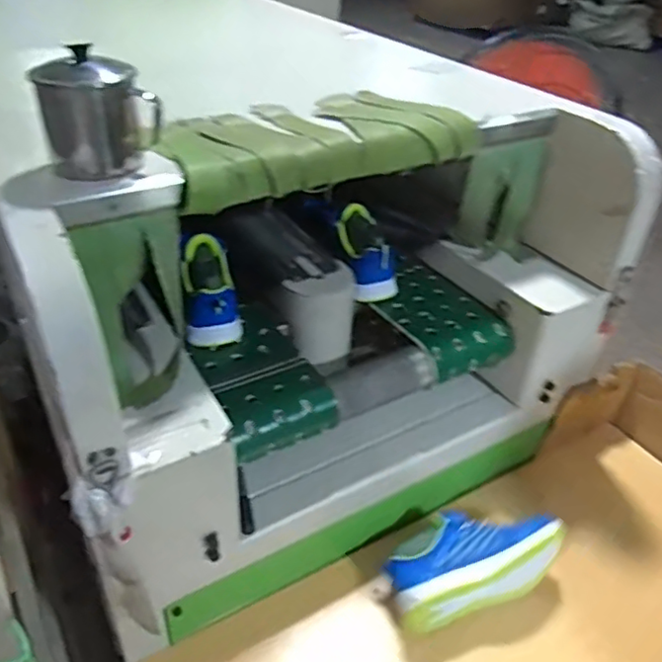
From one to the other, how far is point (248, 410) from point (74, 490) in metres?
0.218

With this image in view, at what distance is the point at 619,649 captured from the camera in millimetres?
751

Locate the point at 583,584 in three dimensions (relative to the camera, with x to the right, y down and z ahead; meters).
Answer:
(0.321, 0.322, 0.811)

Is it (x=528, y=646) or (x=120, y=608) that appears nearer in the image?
(x=120, y=608)

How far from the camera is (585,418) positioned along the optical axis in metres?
1.039

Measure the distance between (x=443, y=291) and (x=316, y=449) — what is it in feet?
0.949

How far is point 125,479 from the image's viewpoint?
0.537 m

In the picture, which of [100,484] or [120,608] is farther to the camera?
[120,608]

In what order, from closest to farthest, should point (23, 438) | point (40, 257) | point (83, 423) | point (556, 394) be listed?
point (40, 257), point (83, 423), point (556, 394), point (23, 438)

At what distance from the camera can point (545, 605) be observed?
783mm

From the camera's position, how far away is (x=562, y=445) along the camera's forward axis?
99.8 cm

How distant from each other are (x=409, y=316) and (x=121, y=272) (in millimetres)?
406

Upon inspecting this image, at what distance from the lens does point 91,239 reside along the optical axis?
546 millimetres

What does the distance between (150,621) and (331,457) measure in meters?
0.279

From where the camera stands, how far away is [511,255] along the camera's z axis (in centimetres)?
88.3

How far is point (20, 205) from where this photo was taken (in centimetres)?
49.5

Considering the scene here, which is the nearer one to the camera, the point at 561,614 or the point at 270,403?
the point at 270,403

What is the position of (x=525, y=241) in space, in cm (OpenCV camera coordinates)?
(27.7, -12.9, 88.2)

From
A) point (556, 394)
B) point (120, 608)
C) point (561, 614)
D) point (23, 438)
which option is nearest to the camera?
point (120, 608)

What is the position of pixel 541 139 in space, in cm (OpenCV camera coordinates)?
(27.6, -25.2, 80.5)

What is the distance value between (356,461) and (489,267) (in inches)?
12.85

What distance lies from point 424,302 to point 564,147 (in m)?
0.271

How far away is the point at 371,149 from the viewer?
66.4 centimetres
